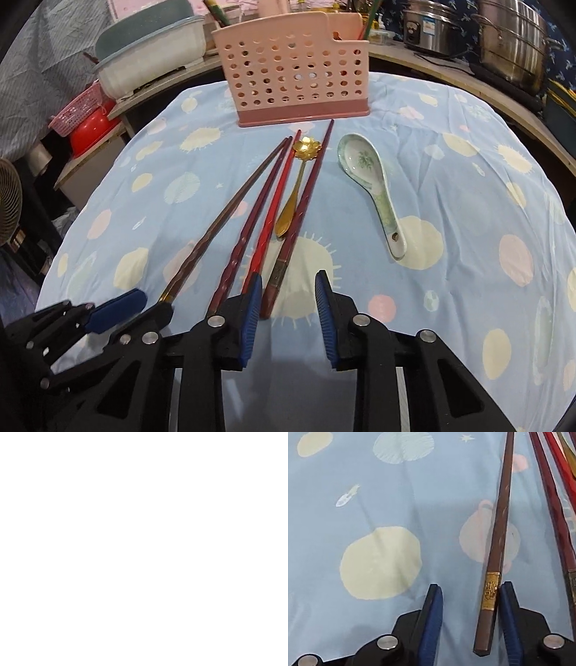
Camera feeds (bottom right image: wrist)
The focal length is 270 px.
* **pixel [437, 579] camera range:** 134 millimeters
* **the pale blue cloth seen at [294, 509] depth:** 165 millimeters
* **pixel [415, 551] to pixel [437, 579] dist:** 21 millimeters
